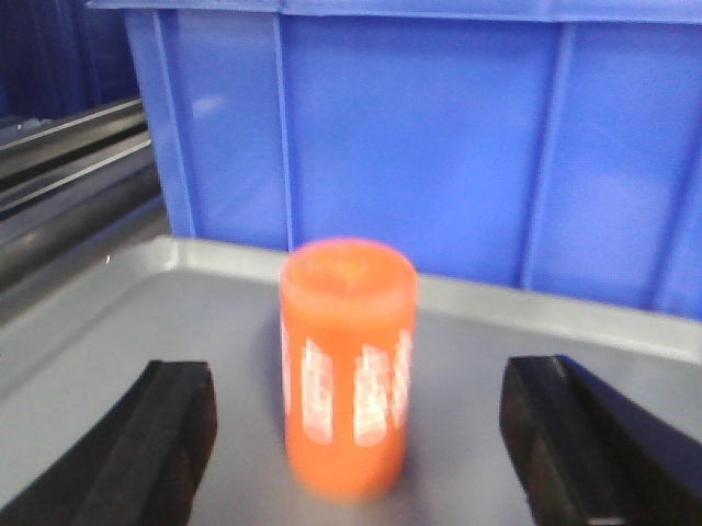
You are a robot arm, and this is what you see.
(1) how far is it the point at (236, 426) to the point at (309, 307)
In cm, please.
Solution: It comes to 8.9 cm.
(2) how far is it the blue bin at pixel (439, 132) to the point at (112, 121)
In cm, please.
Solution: It comes to 47.6 cm.
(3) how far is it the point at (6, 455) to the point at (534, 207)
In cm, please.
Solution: It comes to 26.5 cm.
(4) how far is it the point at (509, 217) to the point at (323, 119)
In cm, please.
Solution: It comes to 11.4 cm.
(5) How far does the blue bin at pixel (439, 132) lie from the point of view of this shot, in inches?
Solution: Maybe 11.1 in.
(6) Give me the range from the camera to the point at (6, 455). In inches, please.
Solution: Somewhere near 8.7 in.
